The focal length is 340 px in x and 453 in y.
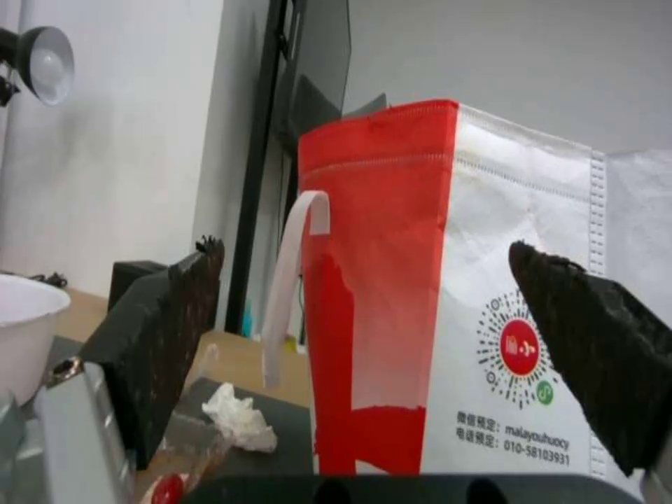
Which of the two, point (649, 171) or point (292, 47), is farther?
point (292, 47)

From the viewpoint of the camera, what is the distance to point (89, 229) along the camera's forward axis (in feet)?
2.944

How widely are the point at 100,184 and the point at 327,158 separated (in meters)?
0.902

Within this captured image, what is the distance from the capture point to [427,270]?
19.3 centimetres

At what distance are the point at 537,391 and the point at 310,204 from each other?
0.162 m

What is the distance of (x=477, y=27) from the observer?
2118 mm

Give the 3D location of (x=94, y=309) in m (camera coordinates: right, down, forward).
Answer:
(-0.568, 0.101, 0.792)

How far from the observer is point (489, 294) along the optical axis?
190 millimetres

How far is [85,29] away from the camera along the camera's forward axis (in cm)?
89.4

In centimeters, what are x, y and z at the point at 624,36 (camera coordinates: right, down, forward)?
(173.0, -97.5, 204.7)

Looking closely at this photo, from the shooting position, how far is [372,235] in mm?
214

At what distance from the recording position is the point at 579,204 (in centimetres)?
19.9

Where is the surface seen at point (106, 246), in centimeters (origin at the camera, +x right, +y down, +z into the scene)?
(-60.9, -1.1, 89.3)

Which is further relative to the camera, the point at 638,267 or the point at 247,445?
the point at 247,445

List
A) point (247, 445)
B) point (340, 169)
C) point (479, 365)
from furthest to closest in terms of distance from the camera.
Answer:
1. point (247, 445)
2. point (340, 169)
3. point (479, 365)

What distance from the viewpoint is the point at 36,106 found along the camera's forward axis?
907 mm

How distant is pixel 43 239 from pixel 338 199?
1.038m

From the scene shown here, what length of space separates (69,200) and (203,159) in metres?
0.376

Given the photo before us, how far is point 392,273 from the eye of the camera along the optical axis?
8.04 inches

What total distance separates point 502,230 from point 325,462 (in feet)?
0.521

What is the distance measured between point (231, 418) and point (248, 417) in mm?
27

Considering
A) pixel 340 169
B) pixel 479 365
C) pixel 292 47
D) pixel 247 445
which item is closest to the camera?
pixel 479 365

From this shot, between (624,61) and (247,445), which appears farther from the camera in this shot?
(624,61)
